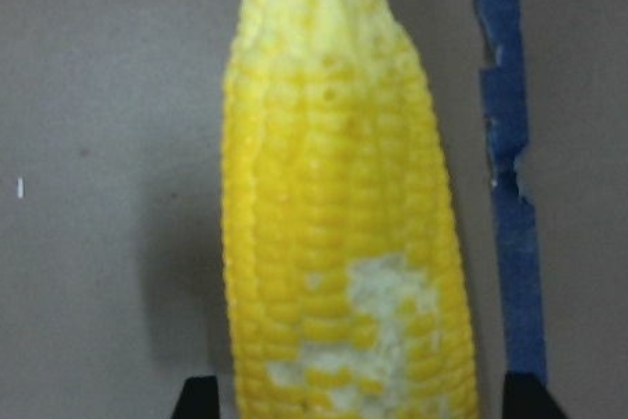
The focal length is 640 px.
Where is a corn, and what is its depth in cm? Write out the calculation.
Pixel: (352, 339)
Endpoints: (223, 197), (446, 174)
Size in the image = √((446 − 223)² + (197 − 174)²) = 224 px
True size ≈ 4.1 cm
Distance = focal length × true size / size in the image = 640 × 4.1 / 224 = 11.7 cm
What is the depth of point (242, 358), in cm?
11.7
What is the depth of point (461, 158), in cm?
14.8
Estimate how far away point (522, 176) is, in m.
0.149
